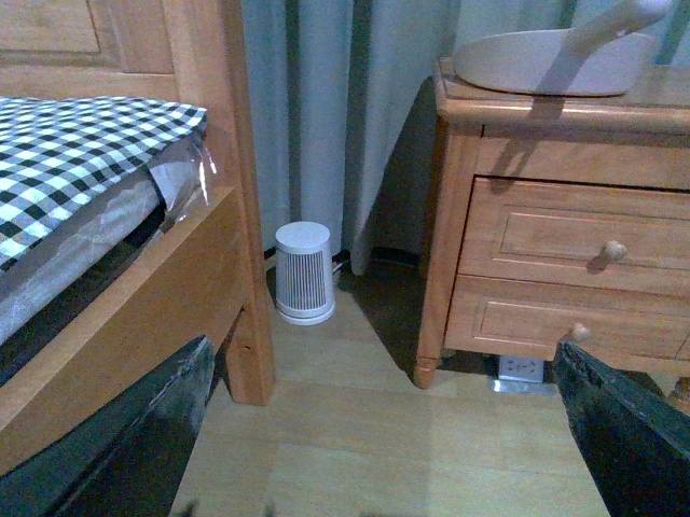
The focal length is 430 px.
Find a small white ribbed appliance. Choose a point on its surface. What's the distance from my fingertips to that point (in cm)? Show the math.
Where the fingertips would meet: pixel (382, 355), depth: about 10.2 cm
Small white ribbed appliance: pixel (303, 273), depth: about 87.4 cm
Forward = object depth - fingertip depth = 87.4 - 10.2 = 77.2 cm
Right of the fingertips: about -9.3 cm
Down from the fingertips: about -0.4 cm
Total distance = sqrt(forward^2 + right^2 + down^2) = sqrt(77.2^2 + (-9.3)^2 + (-0.4)^2) = 77.8 cm
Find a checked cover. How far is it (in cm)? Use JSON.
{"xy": [76, 151], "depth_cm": 30.3}
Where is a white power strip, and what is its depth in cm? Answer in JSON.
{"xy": [520, 369], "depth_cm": 76.1}
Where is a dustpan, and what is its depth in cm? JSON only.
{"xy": [555, 59], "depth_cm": 46.0}
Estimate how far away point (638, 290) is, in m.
0.563
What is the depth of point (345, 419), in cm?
72.0
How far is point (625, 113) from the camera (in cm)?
45.6
